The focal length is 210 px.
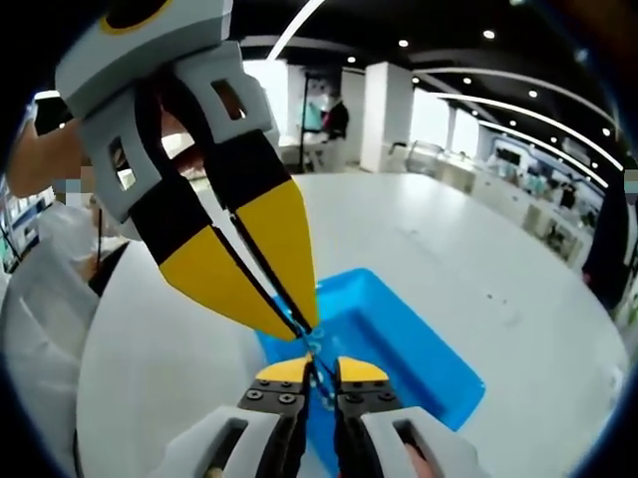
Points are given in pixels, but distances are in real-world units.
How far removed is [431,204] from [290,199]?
63.4cm

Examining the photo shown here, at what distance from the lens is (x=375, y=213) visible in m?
0.490

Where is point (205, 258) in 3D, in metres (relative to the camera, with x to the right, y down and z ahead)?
(-0.040, 0.002, 0.064)

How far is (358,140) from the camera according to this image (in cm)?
341.8

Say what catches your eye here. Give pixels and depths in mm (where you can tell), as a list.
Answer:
- container (398,350): 188 mm
- thin black tweezers (322,362)

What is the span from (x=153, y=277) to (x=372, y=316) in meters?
0.344

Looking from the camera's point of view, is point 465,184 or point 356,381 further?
point 465,184

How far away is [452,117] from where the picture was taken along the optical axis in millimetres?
3207

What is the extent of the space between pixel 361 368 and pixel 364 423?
0.045 m

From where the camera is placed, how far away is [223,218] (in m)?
0.438

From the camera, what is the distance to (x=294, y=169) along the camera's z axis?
2.087 meters

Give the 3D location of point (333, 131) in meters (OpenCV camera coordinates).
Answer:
(0.105, -1.199, 1.851)

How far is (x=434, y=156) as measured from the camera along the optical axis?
1937 millimetres

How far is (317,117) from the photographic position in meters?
1.531

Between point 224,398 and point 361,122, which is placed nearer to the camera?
point 224,398

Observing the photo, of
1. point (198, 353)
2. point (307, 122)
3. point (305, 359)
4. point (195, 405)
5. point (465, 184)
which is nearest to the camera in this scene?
point (305, 359)

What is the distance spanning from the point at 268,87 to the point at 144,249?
3.429 metres

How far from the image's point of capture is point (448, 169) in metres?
2.119
